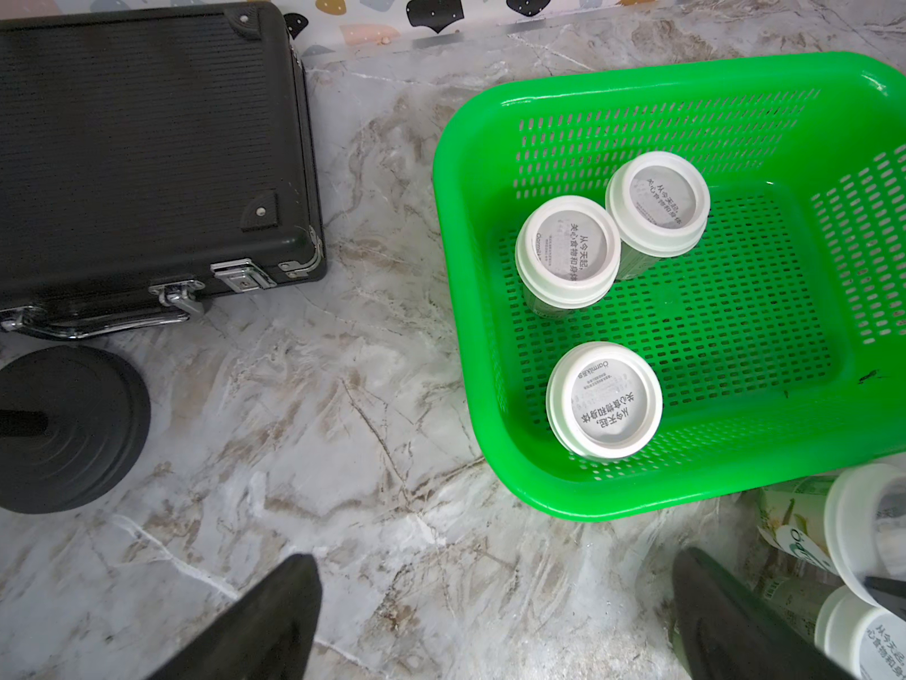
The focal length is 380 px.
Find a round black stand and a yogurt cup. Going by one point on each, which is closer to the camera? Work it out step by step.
Round black stand: pixel (54, 428), depth ≈ 26.3 cm
Yogurt cup: pixel (605, 398), depth ≈ 23.8 cm
Comparison: 23.8 < 26.3
Answer: yogurt cup
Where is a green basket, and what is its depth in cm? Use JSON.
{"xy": [808, 331], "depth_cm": 33.3}
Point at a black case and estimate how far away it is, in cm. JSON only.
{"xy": [136, 171], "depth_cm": 26.3}
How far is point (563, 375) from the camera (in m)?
0.234
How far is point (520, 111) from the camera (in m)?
0.256
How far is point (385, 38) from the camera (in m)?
0.384
